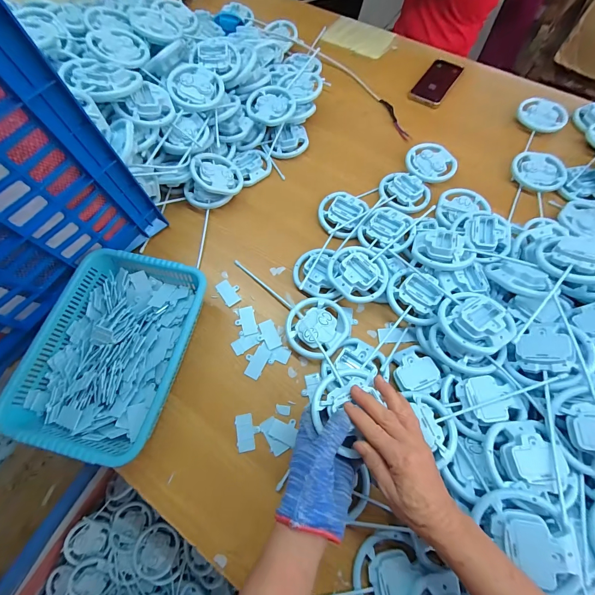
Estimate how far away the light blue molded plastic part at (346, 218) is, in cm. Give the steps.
Edge pixels: (352, 194), (326, 233)
Real size parallel to the image plane ≈ 9.2 cm
Apparent size = √((352 − 326)² + (233 − 194)²) = 47 px
Focal length ≈ 310 px
Distance from the camera = focal length × real size / apparent size = 310 × 9.2 / 47 = 60.7 cm
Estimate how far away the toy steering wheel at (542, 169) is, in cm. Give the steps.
Edge pixels: (510, 172), (567, 172)
Real size parallel to the image plane ≈ 11.9 cm
Apparent size = 567 − 510 = 57 px
Distance from the camera = focal length × real size / apparent size = 310 × 11.9 / 57 = 64.7 cm
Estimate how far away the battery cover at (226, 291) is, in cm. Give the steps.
Edge pixels: (221, 281), (237, 303)
Real size parallel to the image plane ≈ 5.0 cm
Apparent size = √((237 − 221)² + (303 − 281)²) = 27 px
Distance from the camera = focal length × real size / apparent size = 310 × 5.0 / 27 = 57.4 cm
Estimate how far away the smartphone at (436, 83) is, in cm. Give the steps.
Edge pixels: (449, 62), (420, 102)
Real size parallel to the image plane ≈ 12.8 cm
Apparent size = √((449 − 420)² + (102 − 62)²) = 49 px
Distance from the camera = focal length × real size / apparent size = 310 × 12.8 / 49 = 81.0 cm
